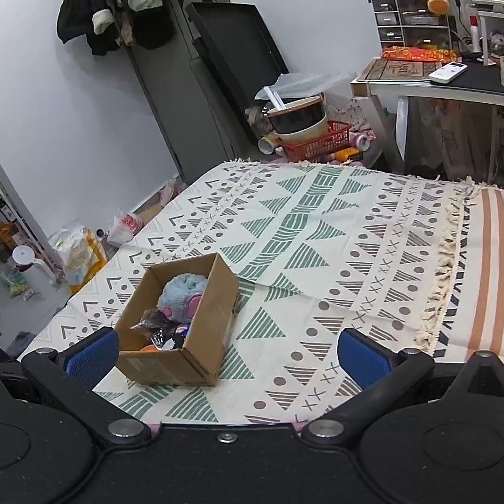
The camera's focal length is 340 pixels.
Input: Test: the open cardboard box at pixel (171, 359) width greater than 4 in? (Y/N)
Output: Y
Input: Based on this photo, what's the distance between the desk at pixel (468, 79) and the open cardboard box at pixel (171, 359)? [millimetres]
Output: Around 763 mm.
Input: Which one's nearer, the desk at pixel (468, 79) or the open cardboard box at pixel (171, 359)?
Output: It looks like the open cardboard box is nearer.
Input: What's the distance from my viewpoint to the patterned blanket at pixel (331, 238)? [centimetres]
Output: About 61 cm.
